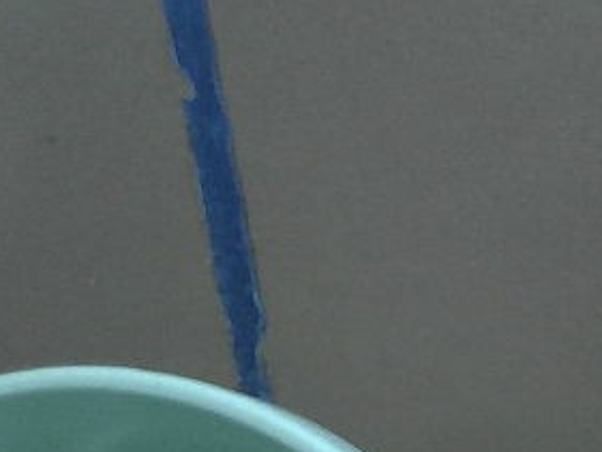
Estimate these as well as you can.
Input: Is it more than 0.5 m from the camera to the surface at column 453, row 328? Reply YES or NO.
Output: NO
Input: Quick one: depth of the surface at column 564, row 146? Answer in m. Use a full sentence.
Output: From where the picture was taken, the surface at column 564, row 146 is about 0.194 m away.
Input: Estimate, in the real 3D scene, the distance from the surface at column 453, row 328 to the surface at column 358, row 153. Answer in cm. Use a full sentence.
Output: The straight-line distance between the surface at column 453, row 328 and the surface at column 358, row 153 is 4.2 cm.
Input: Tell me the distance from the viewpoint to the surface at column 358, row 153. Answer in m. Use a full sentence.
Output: The distance between the lens and the surface at column 358, row 153 is 0.209 m.
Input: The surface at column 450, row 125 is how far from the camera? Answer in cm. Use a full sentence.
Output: The surface at column 450, row 125 is at a depth of 20.2 cm.
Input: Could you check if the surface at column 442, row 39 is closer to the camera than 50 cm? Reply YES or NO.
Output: YES
